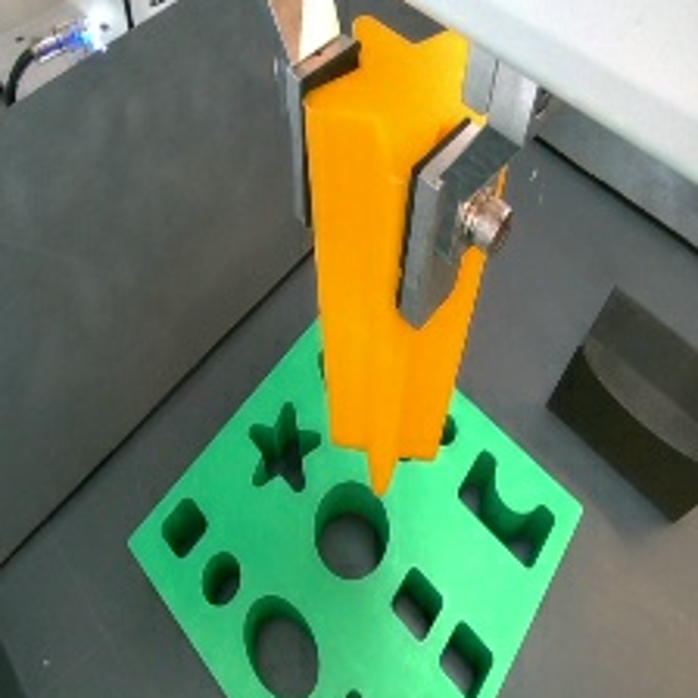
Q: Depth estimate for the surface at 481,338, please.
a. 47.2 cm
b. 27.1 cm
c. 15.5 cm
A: a
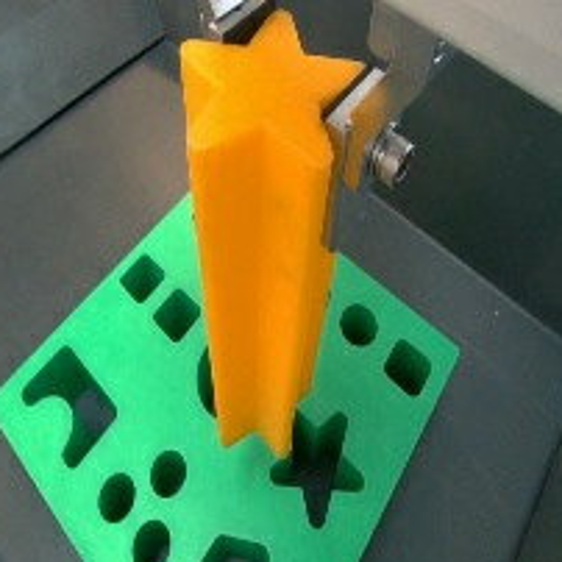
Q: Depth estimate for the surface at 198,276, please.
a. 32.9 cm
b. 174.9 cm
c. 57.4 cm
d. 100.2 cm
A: a
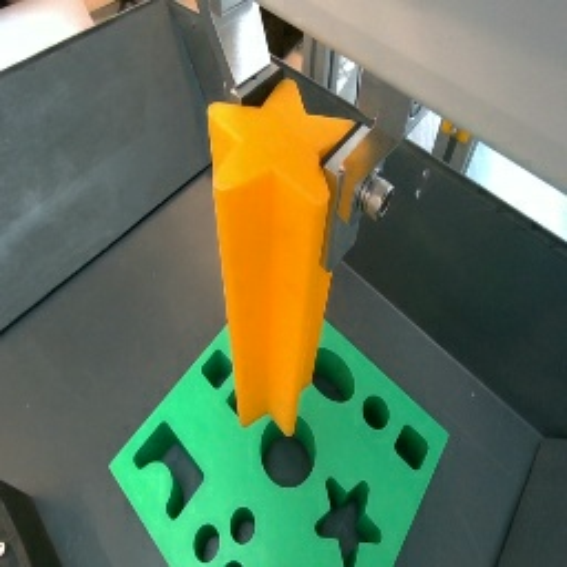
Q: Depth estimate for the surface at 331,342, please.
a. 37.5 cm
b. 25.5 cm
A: a
